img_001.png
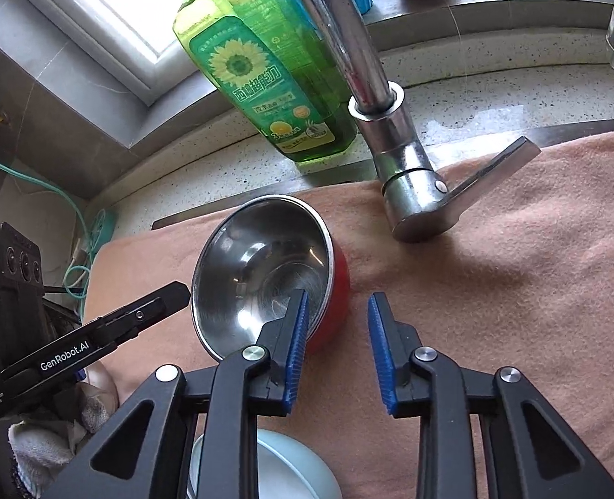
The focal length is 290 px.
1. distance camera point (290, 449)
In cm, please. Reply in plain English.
Somewhere near 12.9 centimetres.
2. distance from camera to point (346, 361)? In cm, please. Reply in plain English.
Point (346, 361) sits about 17.9 centimetres away.
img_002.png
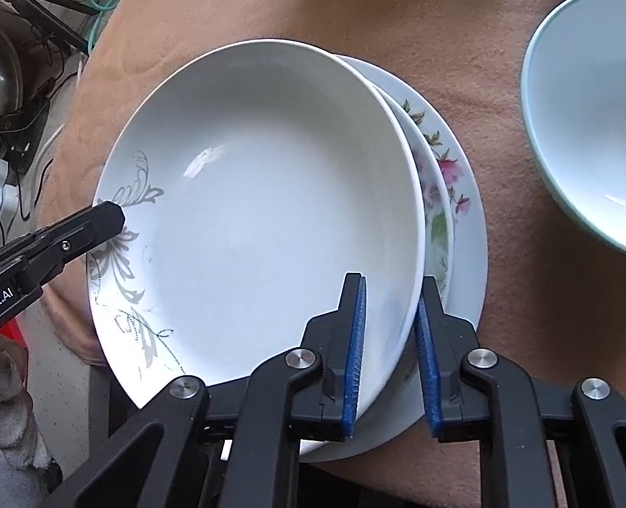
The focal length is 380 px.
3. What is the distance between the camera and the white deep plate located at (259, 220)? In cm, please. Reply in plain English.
It's roughly 17.1 centimetres from the lens.
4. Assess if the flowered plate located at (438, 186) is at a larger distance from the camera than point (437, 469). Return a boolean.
false
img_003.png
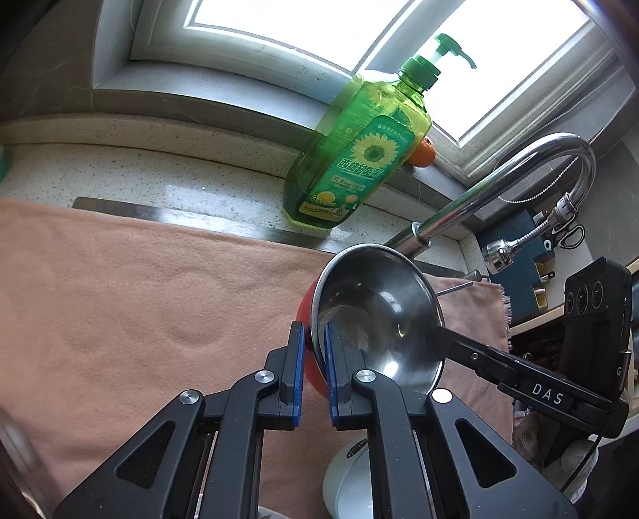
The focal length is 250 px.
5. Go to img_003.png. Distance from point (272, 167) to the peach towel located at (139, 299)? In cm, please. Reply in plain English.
Roughly 24.5 centimetres.
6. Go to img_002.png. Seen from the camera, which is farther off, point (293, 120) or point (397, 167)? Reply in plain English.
It's point (293, 120).
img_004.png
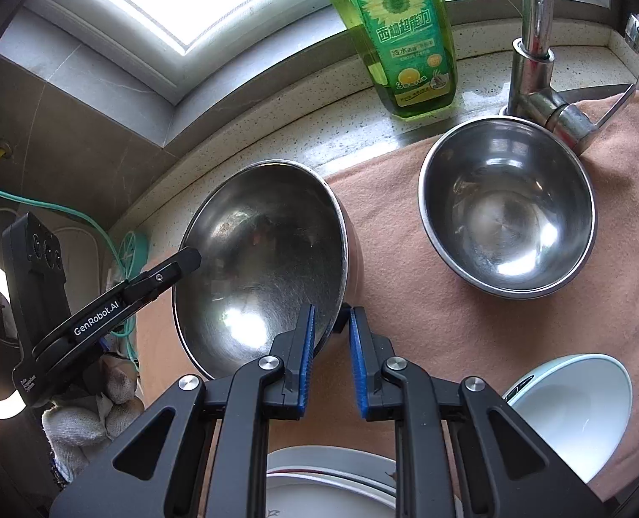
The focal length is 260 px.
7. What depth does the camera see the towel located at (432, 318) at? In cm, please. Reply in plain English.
Depth: 16.4 centimetres.
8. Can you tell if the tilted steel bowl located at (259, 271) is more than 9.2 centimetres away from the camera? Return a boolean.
true
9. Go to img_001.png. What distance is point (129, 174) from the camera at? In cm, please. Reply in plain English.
Estimated at 47.5 centimetres.
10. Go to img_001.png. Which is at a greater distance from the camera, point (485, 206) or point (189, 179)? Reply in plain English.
That would be point (189, 179).
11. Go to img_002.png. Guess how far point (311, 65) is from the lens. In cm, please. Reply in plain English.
Its depth is about 13.9 centimetres.
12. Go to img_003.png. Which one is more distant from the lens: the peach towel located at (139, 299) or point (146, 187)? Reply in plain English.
The more distant is point (146, 187).
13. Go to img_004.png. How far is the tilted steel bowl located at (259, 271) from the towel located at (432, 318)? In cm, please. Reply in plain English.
roughly 12.6 centimetres
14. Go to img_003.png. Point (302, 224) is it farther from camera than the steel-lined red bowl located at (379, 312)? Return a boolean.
true
